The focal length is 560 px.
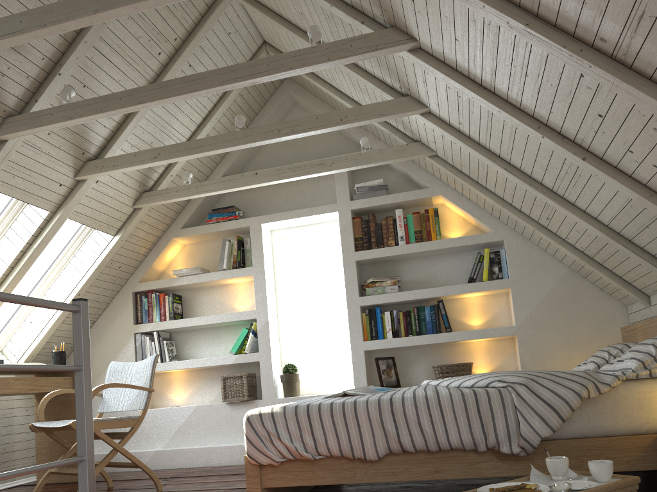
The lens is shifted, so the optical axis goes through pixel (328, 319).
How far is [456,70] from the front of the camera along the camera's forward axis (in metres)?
2.31

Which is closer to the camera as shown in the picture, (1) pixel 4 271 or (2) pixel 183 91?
(2) pixel 183 91

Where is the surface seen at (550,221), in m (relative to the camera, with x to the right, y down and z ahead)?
(1.25, -0.55, 3.17)

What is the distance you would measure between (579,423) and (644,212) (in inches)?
37.6

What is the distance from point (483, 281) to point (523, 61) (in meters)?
2.15

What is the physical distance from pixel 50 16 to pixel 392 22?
1300mm

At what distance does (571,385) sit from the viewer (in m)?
1.90

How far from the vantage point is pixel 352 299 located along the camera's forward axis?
13.3 feet

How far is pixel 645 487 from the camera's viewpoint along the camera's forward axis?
225cm

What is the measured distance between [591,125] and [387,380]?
2.29 m

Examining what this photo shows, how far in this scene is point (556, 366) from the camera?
3683 millimetres

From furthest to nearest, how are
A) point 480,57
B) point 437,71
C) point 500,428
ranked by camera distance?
point 437,71, point 480,57, point 500,428

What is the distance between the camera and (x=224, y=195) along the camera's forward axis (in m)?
4.61

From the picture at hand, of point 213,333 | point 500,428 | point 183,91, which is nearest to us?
point 500,428

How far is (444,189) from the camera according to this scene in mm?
3968

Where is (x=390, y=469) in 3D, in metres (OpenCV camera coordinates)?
(0.23, 0.56, 2.10)

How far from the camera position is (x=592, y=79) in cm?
166

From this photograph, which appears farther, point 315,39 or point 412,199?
point 412,199

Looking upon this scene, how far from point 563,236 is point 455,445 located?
1778 millimetres

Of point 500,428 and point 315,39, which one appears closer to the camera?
point 500,428

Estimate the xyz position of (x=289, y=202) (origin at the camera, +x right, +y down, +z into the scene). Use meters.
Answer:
(-0.31, -0.92, 4.46)

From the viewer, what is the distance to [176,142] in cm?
388

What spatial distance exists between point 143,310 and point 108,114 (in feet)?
6.83
